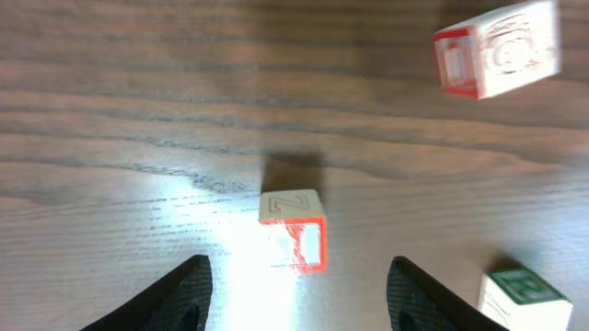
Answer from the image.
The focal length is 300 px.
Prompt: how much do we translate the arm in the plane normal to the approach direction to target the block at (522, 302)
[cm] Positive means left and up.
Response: (-13, -7)

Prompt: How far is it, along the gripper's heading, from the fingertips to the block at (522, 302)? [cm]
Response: 4

